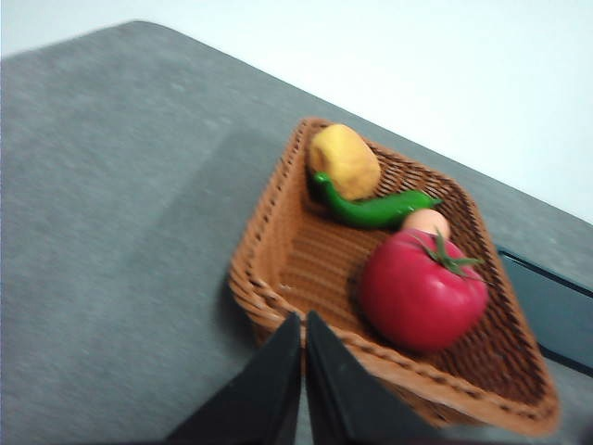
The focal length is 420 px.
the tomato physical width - 7.4 cm
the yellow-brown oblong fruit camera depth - 35.7 cm
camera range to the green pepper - 39.3 cm
